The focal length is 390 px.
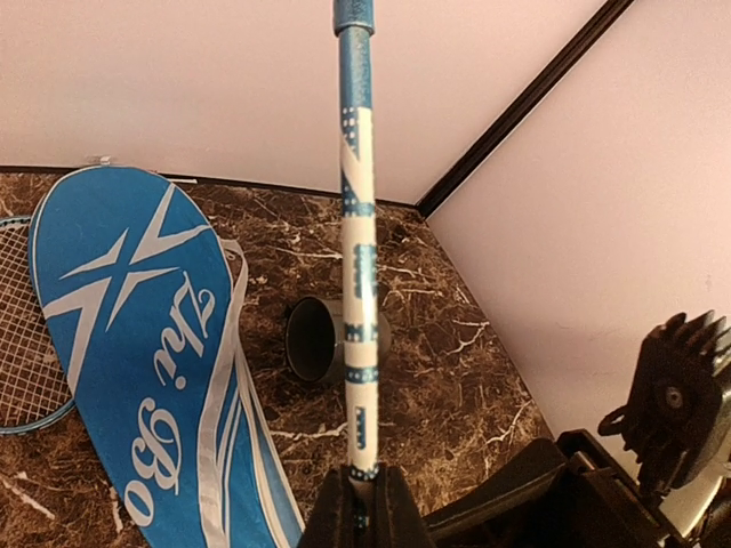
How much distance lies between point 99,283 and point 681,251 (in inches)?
33.11

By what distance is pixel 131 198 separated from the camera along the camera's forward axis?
0.398 metres

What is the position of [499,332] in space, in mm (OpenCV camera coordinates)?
(311, 124, 804)

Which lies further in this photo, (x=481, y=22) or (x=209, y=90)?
(x=481, y=22)

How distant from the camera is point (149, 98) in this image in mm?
402

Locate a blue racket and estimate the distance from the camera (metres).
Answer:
(360, 263), 0.078 metres

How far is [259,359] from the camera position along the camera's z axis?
407 millimetres

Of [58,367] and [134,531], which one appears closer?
[134,531]

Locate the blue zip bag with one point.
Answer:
[127, 344]

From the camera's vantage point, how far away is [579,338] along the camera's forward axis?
2.206ft

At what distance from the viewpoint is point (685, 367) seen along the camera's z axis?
0.085m

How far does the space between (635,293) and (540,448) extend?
62.8 centimetres

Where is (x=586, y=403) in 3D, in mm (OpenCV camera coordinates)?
(456, 253, 655)

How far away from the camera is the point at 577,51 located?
617mm

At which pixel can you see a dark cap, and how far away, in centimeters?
(314, 338), 43.1 centimeters

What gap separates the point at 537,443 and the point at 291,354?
1.037ft

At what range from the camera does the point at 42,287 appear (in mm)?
274

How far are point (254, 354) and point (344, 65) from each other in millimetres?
371

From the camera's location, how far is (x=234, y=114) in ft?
1.606

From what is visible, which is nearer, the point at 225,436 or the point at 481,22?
the point at 225,436
